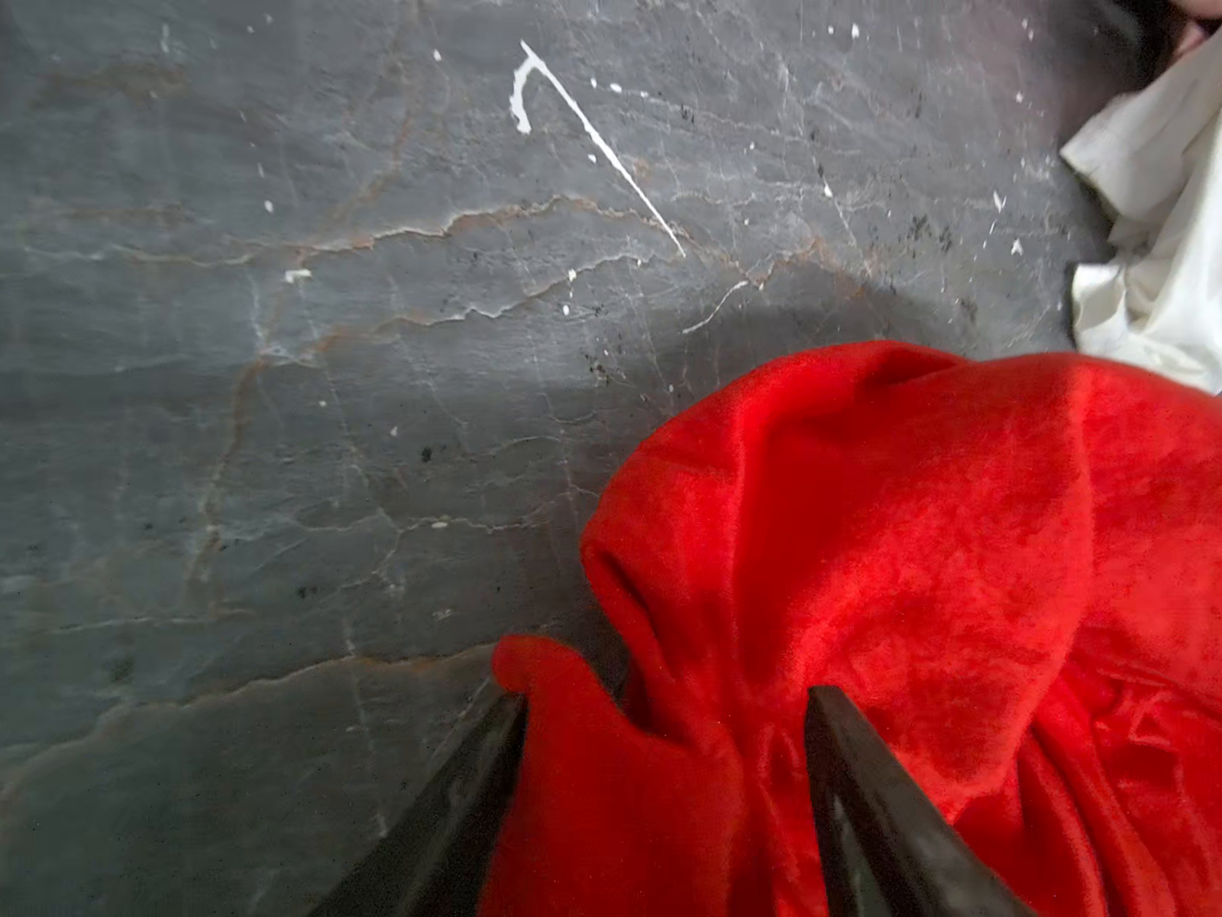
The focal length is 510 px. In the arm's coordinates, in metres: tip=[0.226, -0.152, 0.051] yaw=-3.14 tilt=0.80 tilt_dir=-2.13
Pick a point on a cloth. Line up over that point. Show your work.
Cloth: at (930, 596)
Where the gripper would land: (583, 680)
Gap right in the image ≈ 0.058 m
Gap up in the image ≈ 0.021 m
Image right, in the arm's axes = (cos(yaw), sin(yaw)) = (cos(-3.14), sin(-3.14)) = (-1.000, -0.002)
Image up, in the arm's axes = (-sin(yaw), cos(yaw)) = (0.002, -1.000)
Move = gap right * image right + gap up * image up = 0.058 * (-1.000, -0.002) + 0.021 * (0.002, -1.000) = (-0.058, -0.021) m
Target = tip + move = (0.226, -0.152) + (-0.058, -0.021) = (0.168, -0.173) m
Length of the move = sqrt((-0.058)^2 + (-0.021)^2) = 0.062 m
Already lined up (within 0.02 m)? 0.062 >= 0.02, so no
